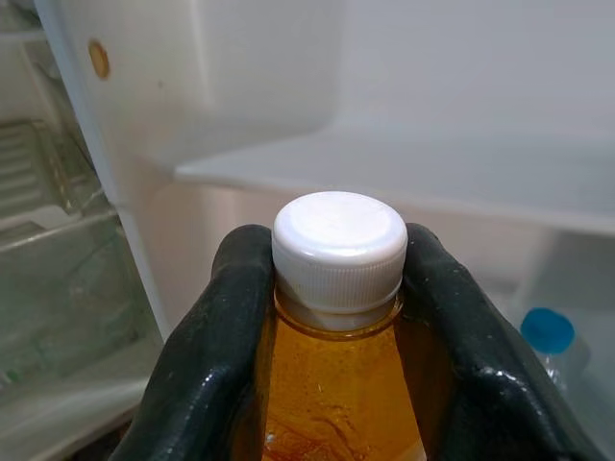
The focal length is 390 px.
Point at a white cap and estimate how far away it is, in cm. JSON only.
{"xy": [340, 245], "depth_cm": 7.2}
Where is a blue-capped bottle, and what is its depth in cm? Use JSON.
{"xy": [548, 331], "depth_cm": 23.0}
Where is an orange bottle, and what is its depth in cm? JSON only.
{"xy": [336, 403], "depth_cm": 8.7}
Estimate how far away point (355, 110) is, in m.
0.195
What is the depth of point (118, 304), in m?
0.494
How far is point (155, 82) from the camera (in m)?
0.187
